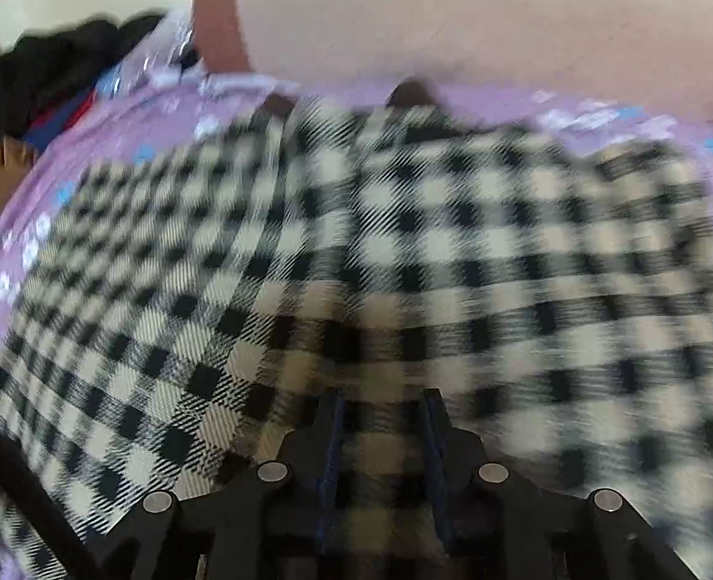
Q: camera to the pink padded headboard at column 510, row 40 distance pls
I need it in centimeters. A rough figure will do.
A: Close to 26 cm.
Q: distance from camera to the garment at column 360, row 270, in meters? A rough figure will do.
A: Looks like 0.16 m.
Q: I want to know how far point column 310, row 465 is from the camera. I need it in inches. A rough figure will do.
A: Maybe 3 in.
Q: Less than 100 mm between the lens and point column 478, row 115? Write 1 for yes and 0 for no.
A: 0
